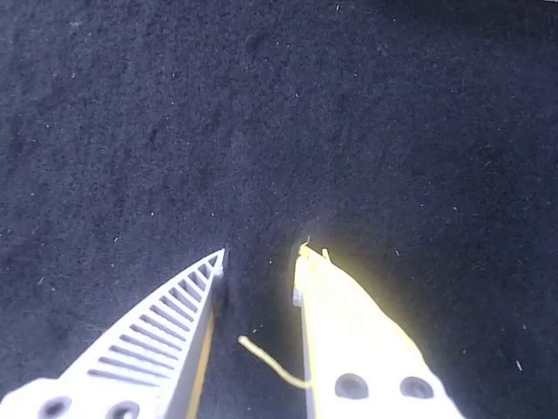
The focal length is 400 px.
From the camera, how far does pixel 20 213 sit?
16.6 centimetres

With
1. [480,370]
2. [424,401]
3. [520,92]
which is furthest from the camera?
[520,92]

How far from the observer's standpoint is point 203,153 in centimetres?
17.1

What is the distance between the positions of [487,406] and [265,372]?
8.0cm

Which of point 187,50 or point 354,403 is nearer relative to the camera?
point 354,403

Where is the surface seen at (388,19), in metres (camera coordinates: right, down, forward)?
(0.055, -0.085, 0.183)

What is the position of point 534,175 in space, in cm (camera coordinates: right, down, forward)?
(10.7, -1.2, 16.1)

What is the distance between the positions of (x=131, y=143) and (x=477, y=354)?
0.529 feet

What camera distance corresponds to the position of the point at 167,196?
0.546ft

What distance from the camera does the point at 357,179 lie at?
0.16m

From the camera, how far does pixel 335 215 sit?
161 mm

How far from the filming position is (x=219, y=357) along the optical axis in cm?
15.0

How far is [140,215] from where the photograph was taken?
165 millimetres

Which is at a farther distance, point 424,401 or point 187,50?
point 187,50

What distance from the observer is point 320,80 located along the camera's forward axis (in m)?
0.18

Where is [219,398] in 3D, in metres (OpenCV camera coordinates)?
(-0.018, 0.071, 0.146)

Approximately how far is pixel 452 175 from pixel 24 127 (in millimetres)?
186

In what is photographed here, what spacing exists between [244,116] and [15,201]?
0.339ft

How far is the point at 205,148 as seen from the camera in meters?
0.17

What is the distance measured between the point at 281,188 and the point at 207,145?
1.48 inches

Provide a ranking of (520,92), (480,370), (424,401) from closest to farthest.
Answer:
(424,401), (480,370), (520,92)
